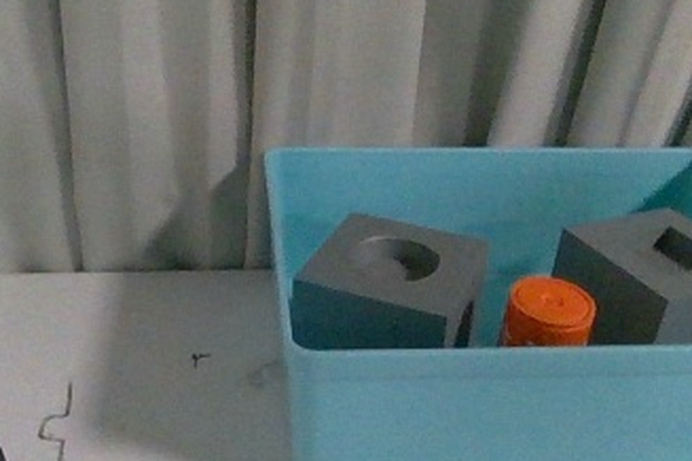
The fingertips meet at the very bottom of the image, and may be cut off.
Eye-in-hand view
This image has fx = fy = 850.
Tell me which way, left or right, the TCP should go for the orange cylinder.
The side of the gripper that the orange cylinder is on is the right.

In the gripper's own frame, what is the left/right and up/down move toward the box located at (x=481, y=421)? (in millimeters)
Aligning the claw with the box located at (x=481, y=421) in gripper coordinates takes 99 millimetres right and 193 millimetres down.

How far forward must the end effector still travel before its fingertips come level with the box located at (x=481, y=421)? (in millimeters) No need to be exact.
The forward distance from the fingertips along the gripper's axis to the box located at (x=481, y=421) is 237 millimetres.

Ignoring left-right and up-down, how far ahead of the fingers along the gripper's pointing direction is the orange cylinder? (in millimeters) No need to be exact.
Projected onto the approach axis, the distance from the fingertips to the orange cylinder comes to 300 millimetres.

